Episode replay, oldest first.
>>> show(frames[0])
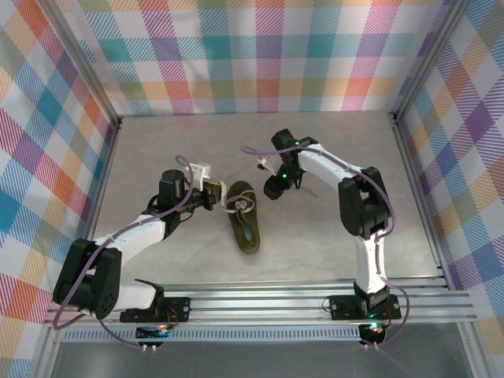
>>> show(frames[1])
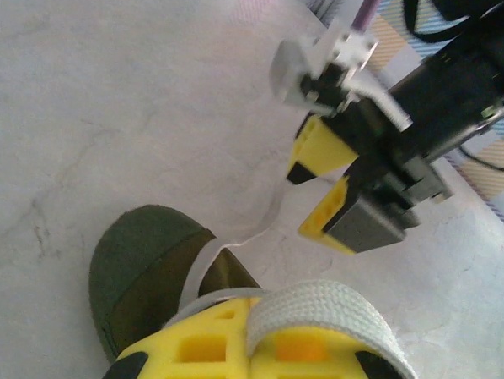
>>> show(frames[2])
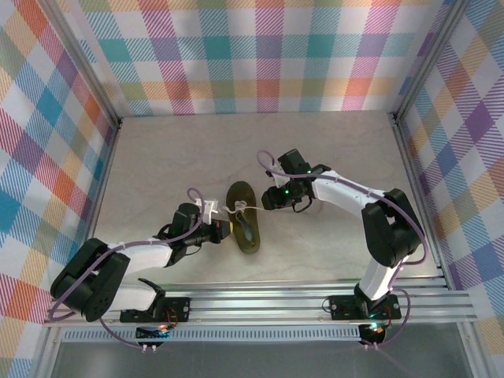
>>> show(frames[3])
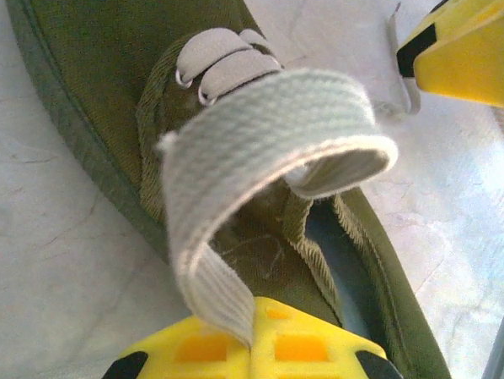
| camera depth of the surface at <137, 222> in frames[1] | 20.4cm |
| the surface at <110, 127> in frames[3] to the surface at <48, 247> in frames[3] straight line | 4.6cm |
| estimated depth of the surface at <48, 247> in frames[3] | 10.6cm |
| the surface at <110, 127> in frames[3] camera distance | 9.6cm |
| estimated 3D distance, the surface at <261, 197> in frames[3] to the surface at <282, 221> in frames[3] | 1.0cm |
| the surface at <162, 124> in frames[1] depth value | 31.6cm |
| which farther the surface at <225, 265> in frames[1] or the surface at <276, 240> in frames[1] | the surface at <276, 240> in frames[1] |
